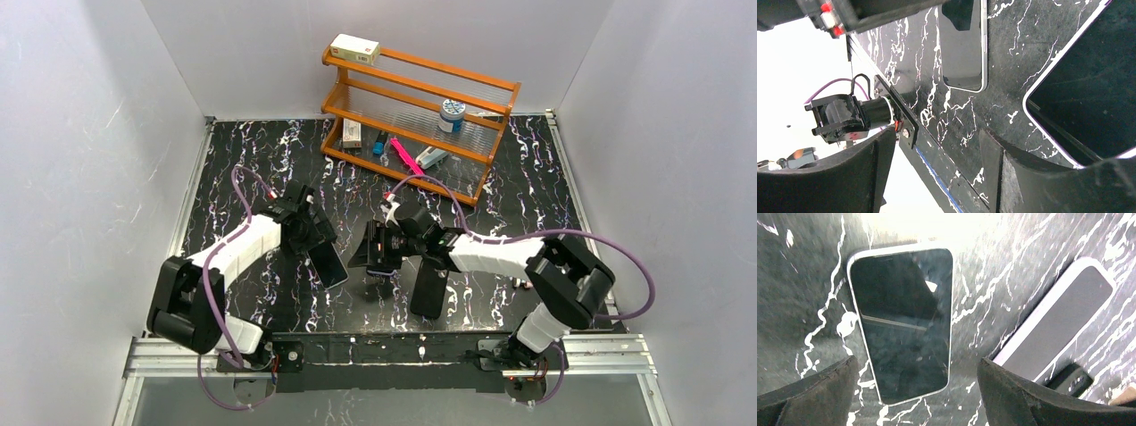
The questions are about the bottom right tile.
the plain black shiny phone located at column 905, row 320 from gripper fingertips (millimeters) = 40
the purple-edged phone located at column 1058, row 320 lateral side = right
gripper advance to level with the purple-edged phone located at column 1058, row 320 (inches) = 2.8
